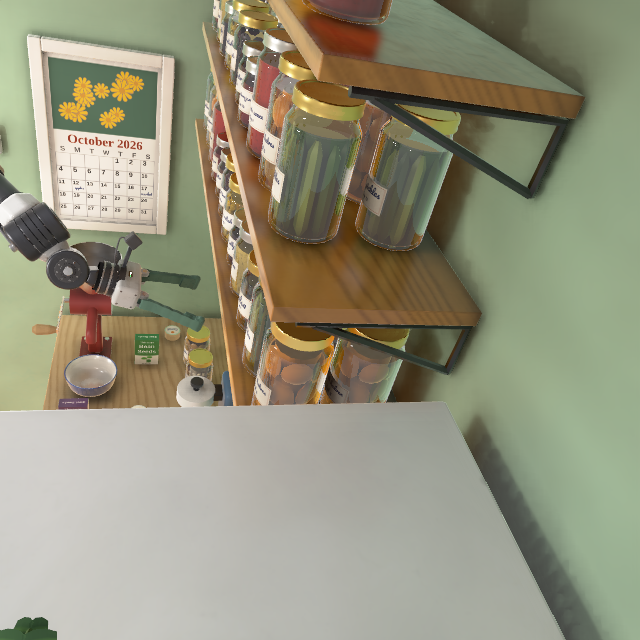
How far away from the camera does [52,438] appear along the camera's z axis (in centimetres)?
49.9

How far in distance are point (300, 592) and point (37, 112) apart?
1.451 m

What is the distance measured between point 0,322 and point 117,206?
0.588 meters

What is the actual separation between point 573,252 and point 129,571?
17.62 inches

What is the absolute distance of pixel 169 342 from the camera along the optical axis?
1.882 m

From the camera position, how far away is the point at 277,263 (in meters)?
0.638

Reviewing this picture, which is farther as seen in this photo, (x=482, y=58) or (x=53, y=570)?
(x=482, y=58)

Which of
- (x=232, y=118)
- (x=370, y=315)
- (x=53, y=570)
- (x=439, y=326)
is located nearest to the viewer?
(x=53, y=570)

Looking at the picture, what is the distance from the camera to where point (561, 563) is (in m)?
0.518

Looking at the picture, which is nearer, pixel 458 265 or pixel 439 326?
pixel 439 326

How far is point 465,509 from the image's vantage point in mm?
529

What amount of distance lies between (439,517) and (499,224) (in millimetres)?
310

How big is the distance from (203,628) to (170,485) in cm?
12.1

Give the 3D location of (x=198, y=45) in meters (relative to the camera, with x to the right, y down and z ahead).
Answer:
(-0.310, -0.700, 1.474)

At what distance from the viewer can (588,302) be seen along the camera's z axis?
494 millimetres

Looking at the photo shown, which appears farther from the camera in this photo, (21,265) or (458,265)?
(21,265)

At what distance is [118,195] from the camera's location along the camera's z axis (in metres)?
1.671

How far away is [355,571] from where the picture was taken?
1.510ft

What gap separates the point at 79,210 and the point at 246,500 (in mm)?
1424

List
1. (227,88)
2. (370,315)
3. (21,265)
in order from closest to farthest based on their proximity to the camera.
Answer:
(370,315), (227,88), (21,265)

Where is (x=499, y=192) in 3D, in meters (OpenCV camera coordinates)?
(0.193, -0.137, 0.622)

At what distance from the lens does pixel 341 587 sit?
0.448m

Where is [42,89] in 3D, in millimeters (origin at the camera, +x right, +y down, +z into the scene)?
(-691, -574, 1440)
